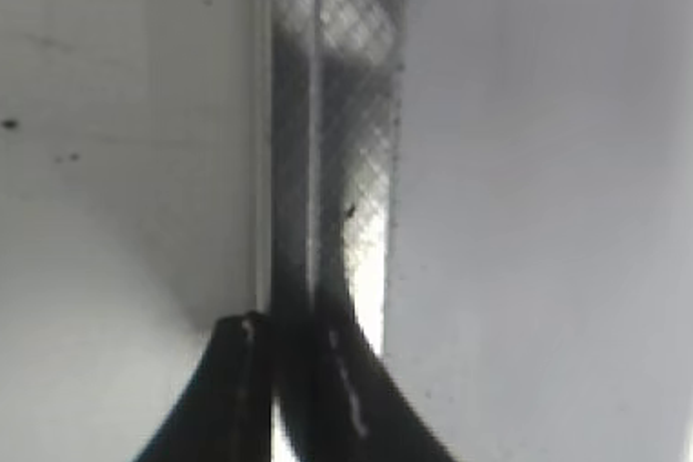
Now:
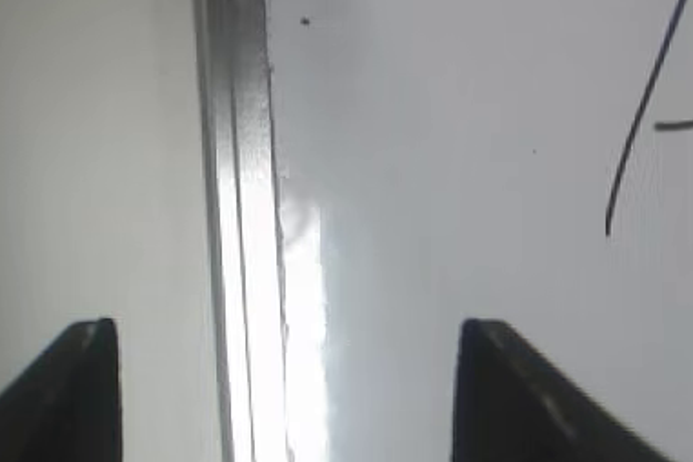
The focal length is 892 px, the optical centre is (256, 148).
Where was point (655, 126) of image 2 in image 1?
out of view
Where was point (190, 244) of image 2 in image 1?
out of view
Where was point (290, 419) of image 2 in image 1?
out of view
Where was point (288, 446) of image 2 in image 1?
out of view
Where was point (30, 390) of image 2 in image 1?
on the gripper
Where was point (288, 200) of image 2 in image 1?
out of view
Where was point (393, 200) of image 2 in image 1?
out of view
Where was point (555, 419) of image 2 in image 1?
on the gripper
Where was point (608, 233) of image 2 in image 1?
out of view
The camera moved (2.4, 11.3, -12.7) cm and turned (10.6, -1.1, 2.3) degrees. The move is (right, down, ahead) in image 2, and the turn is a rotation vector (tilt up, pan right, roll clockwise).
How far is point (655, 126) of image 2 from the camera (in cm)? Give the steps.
Match in image 1: out of view, so can't triangulate
Estimated depth: about 27.1 cm
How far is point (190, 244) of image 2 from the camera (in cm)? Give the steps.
Match in image 1: out of view, so can't triangulate
Estimated depth: about 26.0 cm
